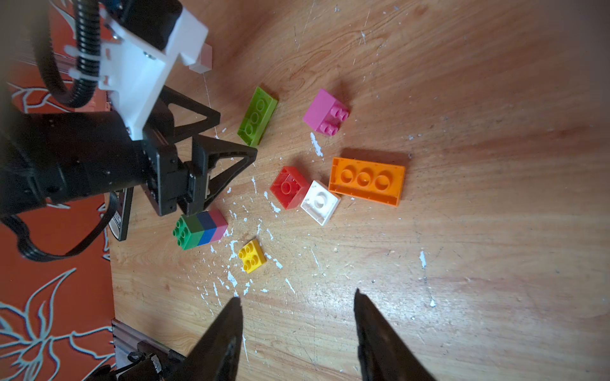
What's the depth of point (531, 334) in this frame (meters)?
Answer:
Roughly 0.144 meters from the viewpoint.
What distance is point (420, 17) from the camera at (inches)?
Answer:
Looks like 6.8 inches.
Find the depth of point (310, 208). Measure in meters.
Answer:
The camera is 0.228 meters from point (310, 208).
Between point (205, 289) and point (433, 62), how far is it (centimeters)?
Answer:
Around 41.5 centimeters.
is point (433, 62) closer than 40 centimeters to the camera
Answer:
yes
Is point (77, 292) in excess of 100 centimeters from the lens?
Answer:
no
